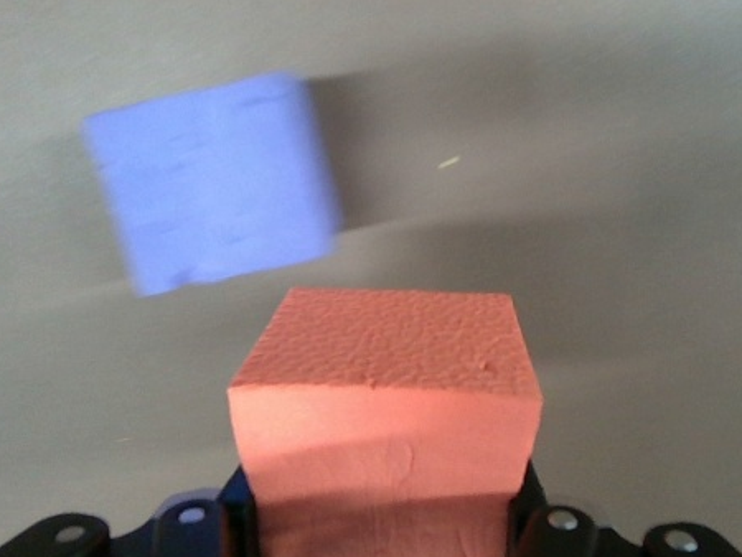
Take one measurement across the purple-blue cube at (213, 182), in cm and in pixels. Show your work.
True span: about 5.8 cm
Edge pixels: (192, 92), (236, 276)
Apparent span = sqrt((236 - 192)^2 + (276 - 92)^2) = 189 px
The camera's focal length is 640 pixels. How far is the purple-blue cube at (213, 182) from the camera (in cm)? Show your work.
Distance = focal length * true span / apparent span = 640 * 5.8 / 189 = 19.6 cm
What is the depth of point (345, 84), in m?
0.249
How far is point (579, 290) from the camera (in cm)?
27.9
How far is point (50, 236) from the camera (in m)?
0.252
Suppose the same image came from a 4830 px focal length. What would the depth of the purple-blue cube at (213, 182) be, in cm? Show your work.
Distance = focal length * true span / apparent span = 4830 * 5.8 / 189 = 148.2 cm
